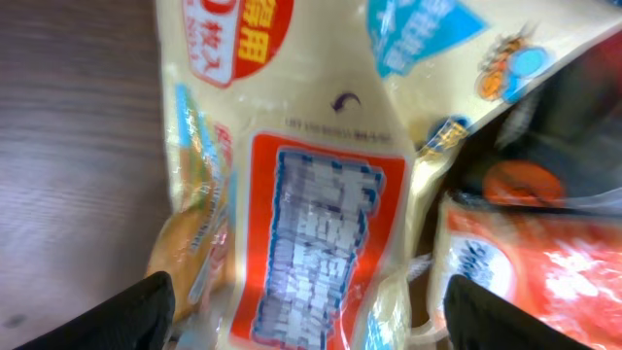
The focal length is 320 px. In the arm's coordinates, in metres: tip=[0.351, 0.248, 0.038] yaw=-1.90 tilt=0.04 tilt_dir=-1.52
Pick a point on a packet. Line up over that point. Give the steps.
Packet: at (540, 257)
Spot straight below the gripper: (306, 262)
Offset right in the image ≈ 0.081 m
Offset up in the image ≈ 0.000 m
Image right, in the arm's axes = (cos(yaw), sin(yaw)) = (cos(-1.90), sin(-1.90)) = (-0.323, -0.946)
Image up, in the arm's axes = (-sin(yaw), cos(yaw)) = (0.946, -0.323)
Move = offset right × image right + offset up × image up = 0.081 × (-0.323, -0.946) + 0.000 × (0.946, -0.323) = (-0.026, -0.077) m
New position = tip + move = (0.351, 0.248) + (-0.026, -0.077) = (0.325, 0.171) m
Distance to move = √((-0.026)² + (-0.077)²) = 0.081 m
Already lined up (within 0.02 m)? 0.081 ≥ 0.02, so no
